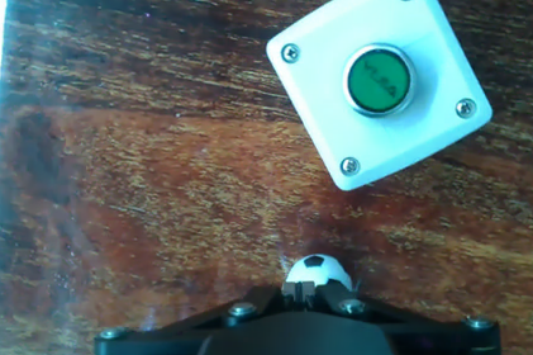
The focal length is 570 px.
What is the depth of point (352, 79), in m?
0.22
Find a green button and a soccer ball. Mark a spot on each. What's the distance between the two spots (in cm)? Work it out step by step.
Green button: at (377, 80), depth ≈ 21.8 cm
Soccer ball: at (317, 268), depth ≈ 28.7 cm
Difference across the image ≈ 9.0 cm
Depth difference = 28.7 − 21.8 = 6.9 cm
Distance = √(difference across the image² + depth difference²) = √(9.0² + 6.9²) = 11.3 cm
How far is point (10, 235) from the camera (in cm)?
33.1
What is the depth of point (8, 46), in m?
0.32
